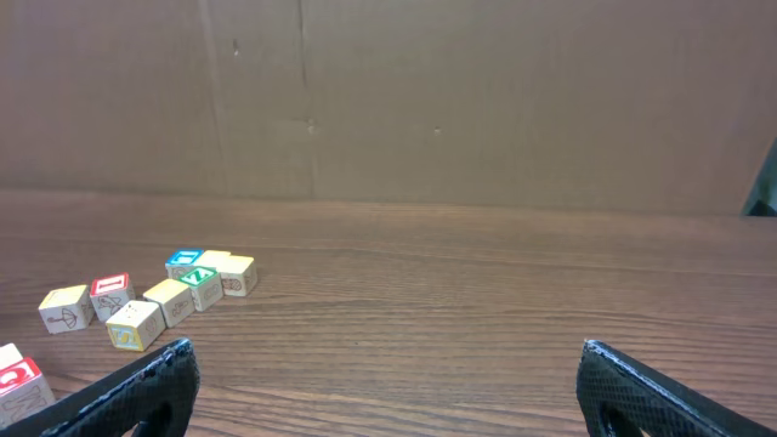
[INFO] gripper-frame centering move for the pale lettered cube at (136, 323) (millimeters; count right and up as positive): [-213, -150]
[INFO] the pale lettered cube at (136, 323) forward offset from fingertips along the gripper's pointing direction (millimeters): 192
